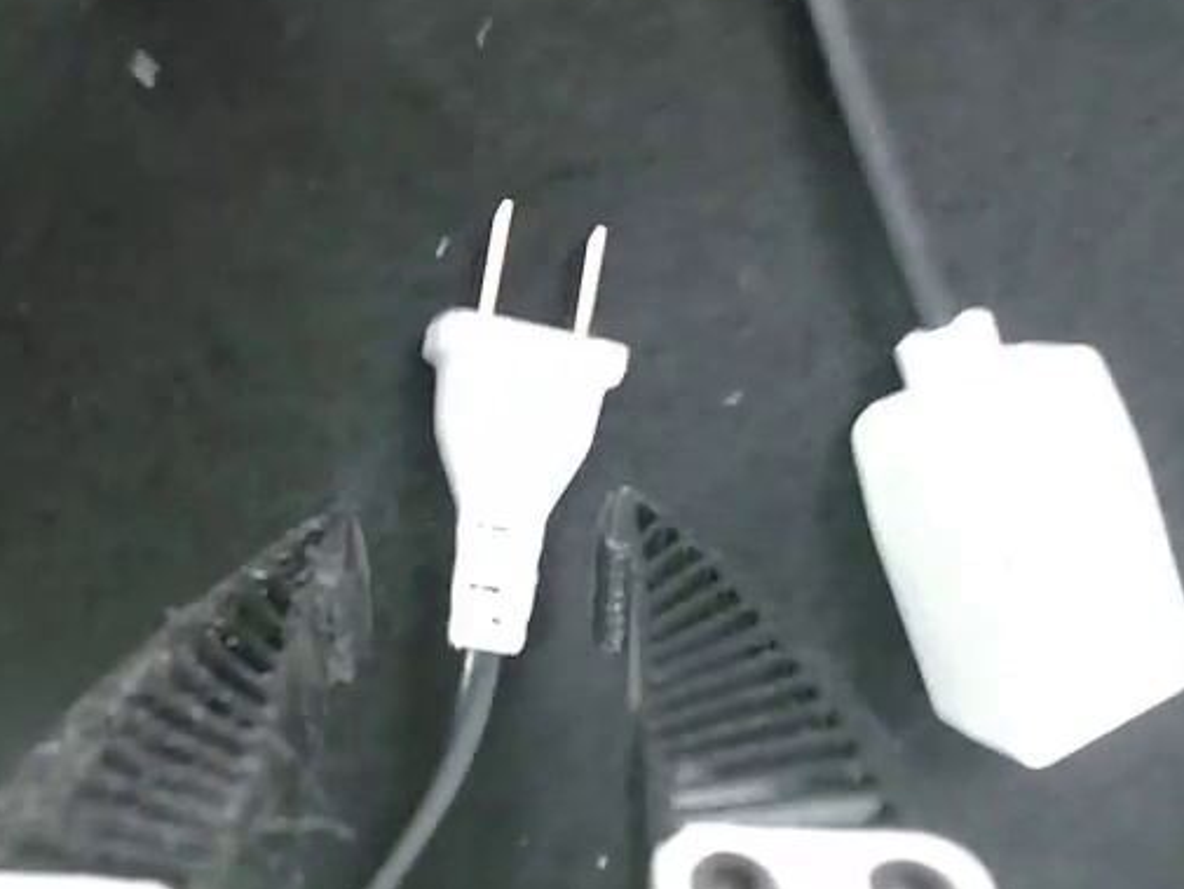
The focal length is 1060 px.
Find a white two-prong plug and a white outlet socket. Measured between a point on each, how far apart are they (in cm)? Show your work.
White two-prong plug: pixel (519, 404), depth ≈ 12.1 cm
White outlet socket: pixel (1025, 543), depth ≈ 13.5 cm
Offset across the image ≈ 6.7 cm
Depth offset = 13.5 - 12.1 = 1.4 cm
Straight-line distance = √(offset across the image² + depth offset²) = √(6.7² + 1.4²) = 6.8 cm
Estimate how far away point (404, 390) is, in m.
0.138
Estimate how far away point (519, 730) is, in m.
0.145
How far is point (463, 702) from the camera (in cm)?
14.0
